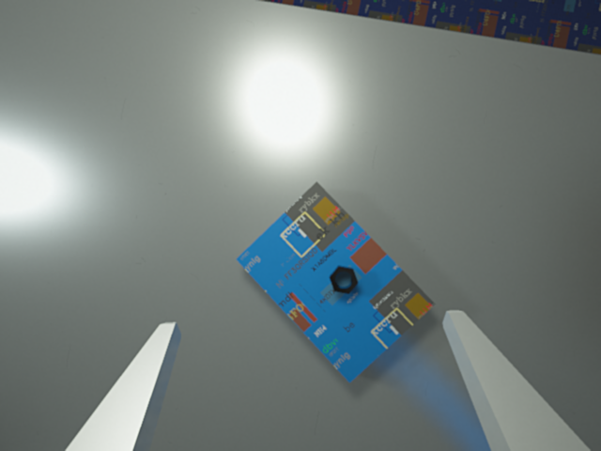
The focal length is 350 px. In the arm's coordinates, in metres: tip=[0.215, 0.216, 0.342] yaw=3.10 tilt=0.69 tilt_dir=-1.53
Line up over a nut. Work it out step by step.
Nut: pixel (344, 288)
Spot straight below the gripper: (324, 262)
Offset right in the picture ≈ 0.018 m
Offset up in the picture ≈ -0.026 m
Picture right, in the arm's axes = (cos(yaw), sin(yaw)) = (cos(3.10), sin(3.10)) = (-0.999, 0.042)
Picture up, in the arm's axes = (-sin(yaw), cos(yaw)) = (-0.042, -0.999)
Move = offset right × picture right + offset up × picture up = 0.018 × (-0.999, 0.042) + (-0.026) × (-0.042, -0.999) = (-0.017, 0.027) m
Goal = tip + move = (0.215, 0.216) + (-0.017, 0.027) = (0.198, 0.243) m
Distance to move = √((-0.017)² + 0.027²) = 0.032 m
Already lined up (within 0.02 m)? 0.032 ≥ 0.02, so no
